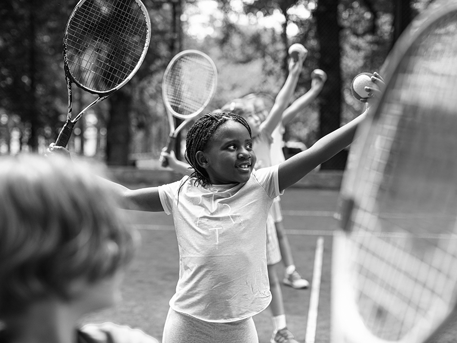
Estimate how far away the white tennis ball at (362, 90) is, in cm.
227.7
